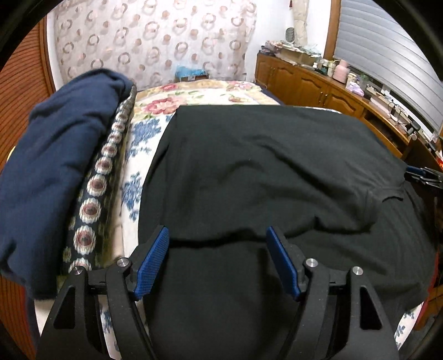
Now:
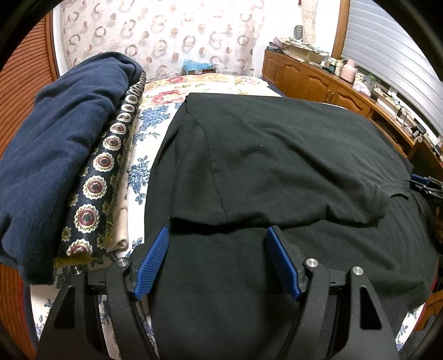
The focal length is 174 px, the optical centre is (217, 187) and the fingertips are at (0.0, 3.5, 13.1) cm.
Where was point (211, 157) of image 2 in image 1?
[201, 174]
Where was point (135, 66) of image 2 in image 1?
[124, 82]
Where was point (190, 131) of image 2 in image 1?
[180, 147]
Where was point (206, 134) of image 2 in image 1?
[195, 150]
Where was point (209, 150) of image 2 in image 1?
[198, 166]
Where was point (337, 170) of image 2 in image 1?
[328, 179]
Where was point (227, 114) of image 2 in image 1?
[216, 127]
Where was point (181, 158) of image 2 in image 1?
[171, 176]
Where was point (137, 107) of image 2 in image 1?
[128, 123]
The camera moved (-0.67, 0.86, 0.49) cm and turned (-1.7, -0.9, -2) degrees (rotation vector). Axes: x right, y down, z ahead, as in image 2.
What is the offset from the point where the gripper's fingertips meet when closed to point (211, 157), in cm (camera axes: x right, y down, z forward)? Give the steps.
Same point in image 1: (201, 174)
Lens distortion: small
Without the rotation = (201, 174) rotated by (1.7, 0.9, 2) degrees = (204, 168)
Parallax in y = 168 - 157 = 11 px
Pixels from centre = 168 - 187 = -19 px
Depth = (focal length * move down - pixels from centre * move ahead) / parallax = (174 * 0.86 - (-19) * 0.49) / 11 = (149.64 - (-9.31)) / 11 = 158.95 / 11 = 14.4 cm
Right of the camera = (x - centre x) * depth / focal length = (211 - 217) * 14.4 / 174 = -0.5 cm
Down from the camera = (y - centre y) * depth / focal length = (157 - 187) * 14.4 / 174 = -2.5 cm
Offset = (right, down, depth) - fingertips = (-0.5, -2.5, 14.4) - (0.0, 3.5, 13.1) = (-0.5, -6.0, 1.3) cm
If I closed now, would that point be between the fingertips? no
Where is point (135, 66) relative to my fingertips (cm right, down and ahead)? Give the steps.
Same point in image 1: (124, 82)
Lens distortion: too large to triangulate
Depth ≈ 14.7 cm
Right of the camera ≈ -9.5 cm
Down from the camera ≈ -14.1 cm
Offset = (right, down, depth) - fingertips = (-9.5, -14.1, 14.7) - (0.0, 3.5, 13.1) = (-9.5, -17.6, 1.6) cm
If I closed now, would that point be between the fingertips? no
